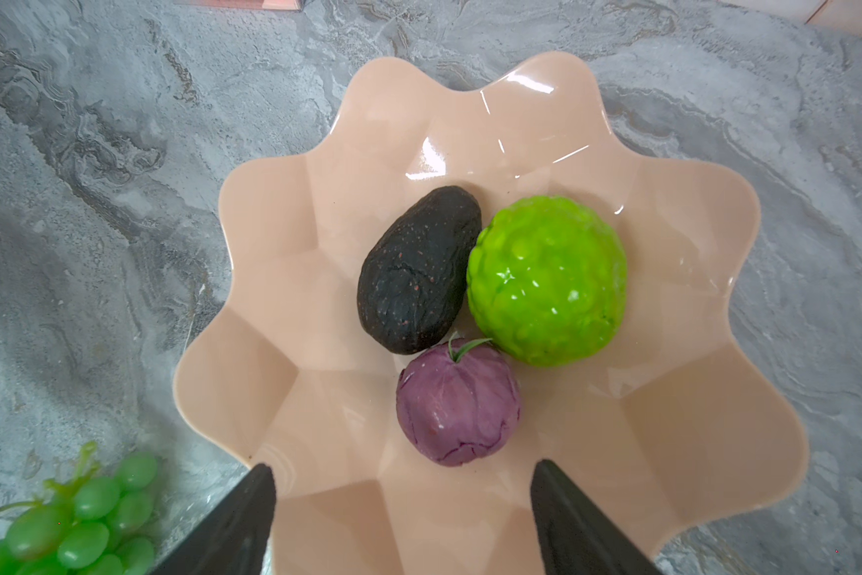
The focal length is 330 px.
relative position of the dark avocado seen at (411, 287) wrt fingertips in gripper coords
0.002 m right, then 0.018 m up, then 0.083 m forward
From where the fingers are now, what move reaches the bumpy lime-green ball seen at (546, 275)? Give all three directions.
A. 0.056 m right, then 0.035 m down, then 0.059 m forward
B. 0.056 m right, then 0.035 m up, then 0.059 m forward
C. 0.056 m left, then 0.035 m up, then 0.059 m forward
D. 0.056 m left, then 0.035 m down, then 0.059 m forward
B. 0.056 m right, then 0.035 m up, then 0.059 m forward
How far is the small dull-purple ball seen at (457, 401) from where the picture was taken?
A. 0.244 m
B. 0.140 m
B. 0.140 m
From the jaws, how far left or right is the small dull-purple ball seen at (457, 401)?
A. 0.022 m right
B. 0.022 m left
A. 0.022 m right
